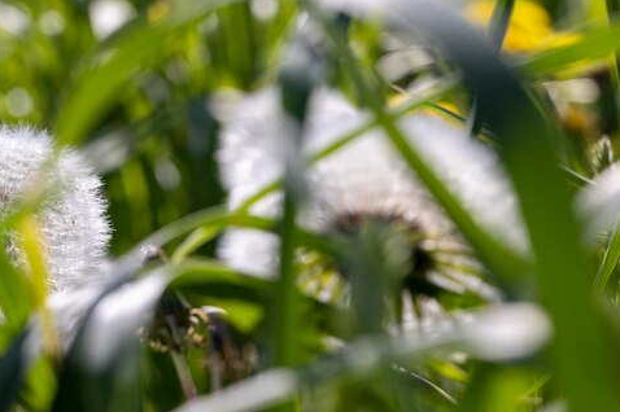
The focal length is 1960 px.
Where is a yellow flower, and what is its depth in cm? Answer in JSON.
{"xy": [523, 26], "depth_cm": 44.8}
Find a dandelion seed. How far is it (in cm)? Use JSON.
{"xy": [363, 185], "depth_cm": 28.1}
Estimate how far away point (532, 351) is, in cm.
18.7
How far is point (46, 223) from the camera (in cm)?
23.6
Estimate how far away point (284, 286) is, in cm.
20.2
